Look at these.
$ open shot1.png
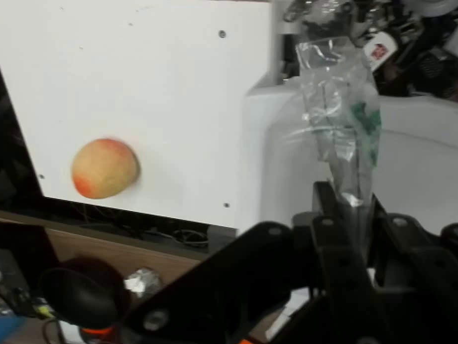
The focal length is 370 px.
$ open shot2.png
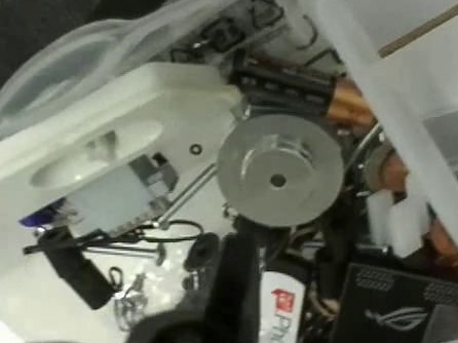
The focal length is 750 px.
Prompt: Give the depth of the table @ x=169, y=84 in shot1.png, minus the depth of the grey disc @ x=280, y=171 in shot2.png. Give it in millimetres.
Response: 180 mm

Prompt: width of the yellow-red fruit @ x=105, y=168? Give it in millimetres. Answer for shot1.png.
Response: 82 mm

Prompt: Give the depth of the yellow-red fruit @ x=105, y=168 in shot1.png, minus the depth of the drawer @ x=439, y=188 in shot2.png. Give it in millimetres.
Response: 217 mm

